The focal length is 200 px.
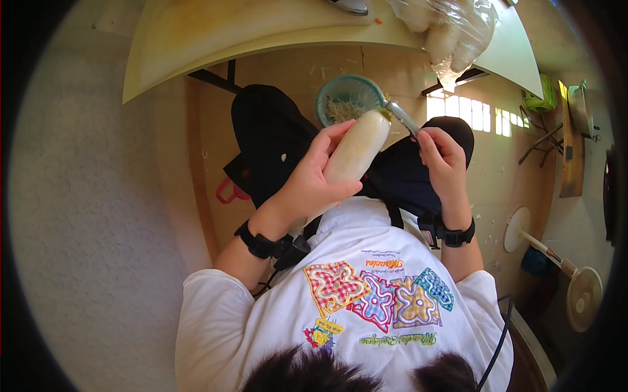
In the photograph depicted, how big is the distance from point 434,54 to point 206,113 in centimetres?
123.0

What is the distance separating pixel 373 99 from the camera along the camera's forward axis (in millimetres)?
709

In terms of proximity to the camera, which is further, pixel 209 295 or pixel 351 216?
pixel 351 216

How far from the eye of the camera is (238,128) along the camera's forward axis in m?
0.458

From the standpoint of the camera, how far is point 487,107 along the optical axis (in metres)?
0.808

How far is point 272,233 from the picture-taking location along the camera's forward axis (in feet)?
0.908

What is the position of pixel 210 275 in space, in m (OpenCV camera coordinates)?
(-0.152, 0.118, 0.253)

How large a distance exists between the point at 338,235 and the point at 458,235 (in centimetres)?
20.3

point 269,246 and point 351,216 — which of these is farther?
point 351,216

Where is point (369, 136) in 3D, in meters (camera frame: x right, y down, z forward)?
(0.066, -0.071, 0.223)

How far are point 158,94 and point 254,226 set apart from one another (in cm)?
89.2

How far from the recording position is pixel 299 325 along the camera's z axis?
0.169m

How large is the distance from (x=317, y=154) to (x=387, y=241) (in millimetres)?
170

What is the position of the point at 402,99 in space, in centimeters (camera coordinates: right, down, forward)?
(48.6, -53.2, 92.9)

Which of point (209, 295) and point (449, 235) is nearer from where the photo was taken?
point (209, 295)

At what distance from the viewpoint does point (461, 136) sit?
1.454 feet

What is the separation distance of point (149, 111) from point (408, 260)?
40.64 inches

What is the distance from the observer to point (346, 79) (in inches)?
26.34

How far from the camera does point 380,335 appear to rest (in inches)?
6.66

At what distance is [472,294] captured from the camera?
0.223m

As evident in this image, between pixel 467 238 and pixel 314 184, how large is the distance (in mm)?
262
